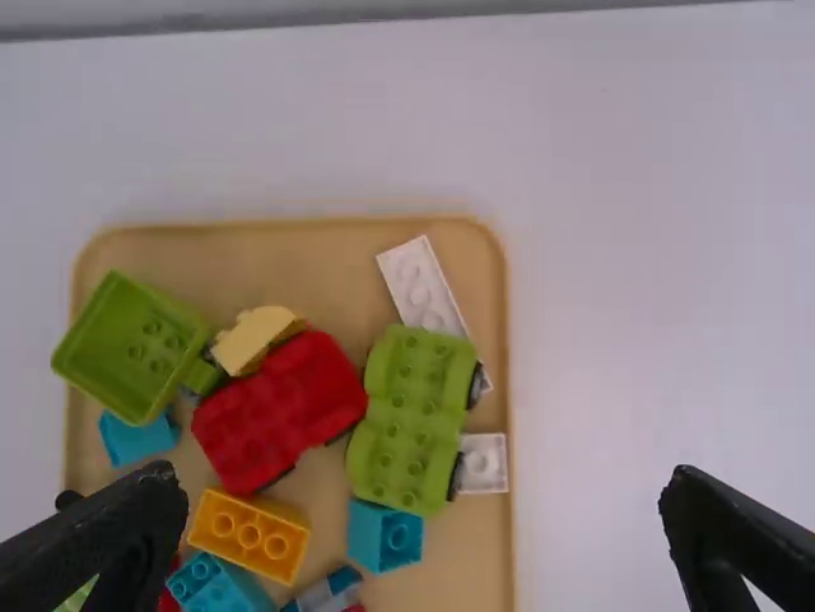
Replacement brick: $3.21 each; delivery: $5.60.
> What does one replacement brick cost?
One replacement brick costs $3.21.
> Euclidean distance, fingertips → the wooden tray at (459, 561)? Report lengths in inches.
About 8.5 inches
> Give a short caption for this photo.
Colourful toy bricks in a tan tray
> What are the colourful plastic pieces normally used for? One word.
Building
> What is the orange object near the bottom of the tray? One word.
Brick
